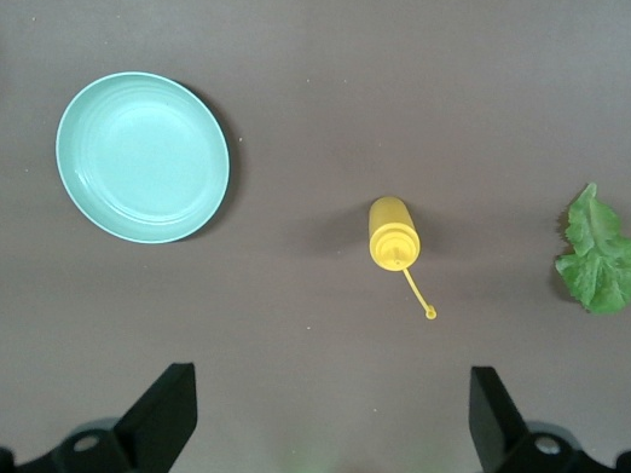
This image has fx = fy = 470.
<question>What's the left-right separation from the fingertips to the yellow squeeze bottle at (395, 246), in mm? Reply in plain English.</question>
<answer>The left-right offset of the yellow squeeze bottle at (395, 246) with respect to the end effector is 39mm to the right.</answer>
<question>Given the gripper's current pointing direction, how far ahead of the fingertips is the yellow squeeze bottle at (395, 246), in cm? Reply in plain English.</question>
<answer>The axial distance from the jaws to the yellow squeeze bottle at (395, 246) is 26.7cm.</answer>
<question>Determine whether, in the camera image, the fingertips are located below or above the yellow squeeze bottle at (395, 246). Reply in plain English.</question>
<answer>In the camera image, the fingertips are below the yellow squeeze bottle at (395, 246).</answer>
